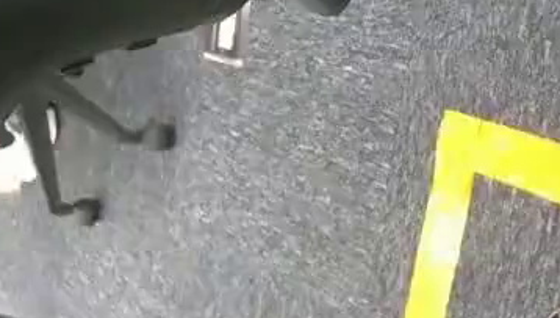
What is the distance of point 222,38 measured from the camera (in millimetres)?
1001

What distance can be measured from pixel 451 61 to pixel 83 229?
0.904 m

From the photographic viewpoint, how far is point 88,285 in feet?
4.438

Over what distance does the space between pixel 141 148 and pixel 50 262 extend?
17.43 inches

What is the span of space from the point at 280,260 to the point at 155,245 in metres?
0.326

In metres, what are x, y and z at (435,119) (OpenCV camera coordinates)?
(0.162, -0.040, 0.688)

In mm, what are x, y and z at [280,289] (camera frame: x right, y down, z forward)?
(6, 165, 901)

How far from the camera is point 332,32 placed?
813mm

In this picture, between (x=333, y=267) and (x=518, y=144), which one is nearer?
(x=518, y=144)

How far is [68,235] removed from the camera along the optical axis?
1.429 meters

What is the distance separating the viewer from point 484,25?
0.636 m

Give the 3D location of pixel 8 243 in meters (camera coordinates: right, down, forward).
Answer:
(-0.593, 0.184, 1.681)

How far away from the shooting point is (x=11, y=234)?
167.0 cm

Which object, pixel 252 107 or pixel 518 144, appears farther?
pixel 252 107

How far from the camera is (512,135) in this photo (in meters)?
0.613

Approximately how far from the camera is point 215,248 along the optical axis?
1.024 m

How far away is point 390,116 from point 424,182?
86 millimetres

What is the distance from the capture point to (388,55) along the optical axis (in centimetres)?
74.0

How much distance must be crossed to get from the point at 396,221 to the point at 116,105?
68.5 centimetres

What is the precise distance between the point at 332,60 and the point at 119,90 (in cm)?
55.5
